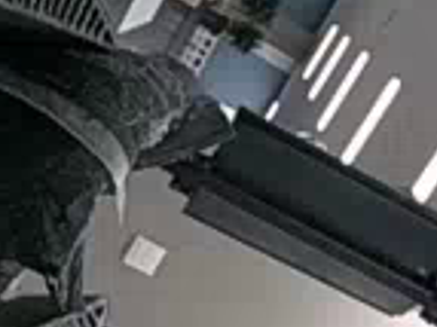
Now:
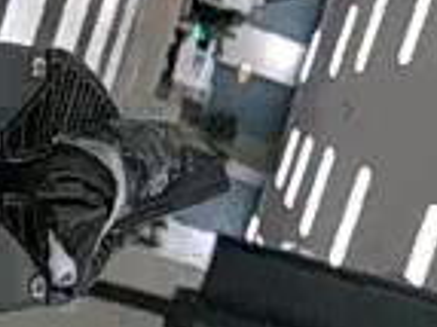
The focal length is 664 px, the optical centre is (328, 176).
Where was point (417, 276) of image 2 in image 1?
[422, 194]
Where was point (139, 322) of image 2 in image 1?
[146, 175]
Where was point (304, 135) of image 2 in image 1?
[342, 33]
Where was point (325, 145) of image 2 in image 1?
[361, 47]
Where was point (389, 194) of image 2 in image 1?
[412, 111]
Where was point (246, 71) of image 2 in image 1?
out of view
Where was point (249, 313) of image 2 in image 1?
[254, 191]
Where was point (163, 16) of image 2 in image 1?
out of view
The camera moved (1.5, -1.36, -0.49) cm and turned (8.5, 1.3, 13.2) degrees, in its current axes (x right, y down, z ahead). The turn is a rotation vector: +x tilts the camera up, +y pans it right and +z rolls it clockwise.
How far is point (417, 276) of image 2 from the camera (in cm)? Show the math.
Match in image 1: (422, 194)
Lens distortion: small
Corrected for the turn = (422, 194) rotated by (-8.5, -1.3, -13.2) degrees = (421, 272)
Shift in x = 421 − 417 = 4 px, too small to triangulate
Depth ≈ 441.0 cm
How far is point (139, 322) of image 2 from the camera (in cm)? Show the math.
Match in image 1: (146, 175)
Lens distortion: small
Corrected for the turn = (146, 175) rotated by (-8.5, -1.3, -13.2) degrees = (143, 318)
Shift in x = 143 − 139 = 4 px, too small to triangulate
Depth ≈ 229.6 cm
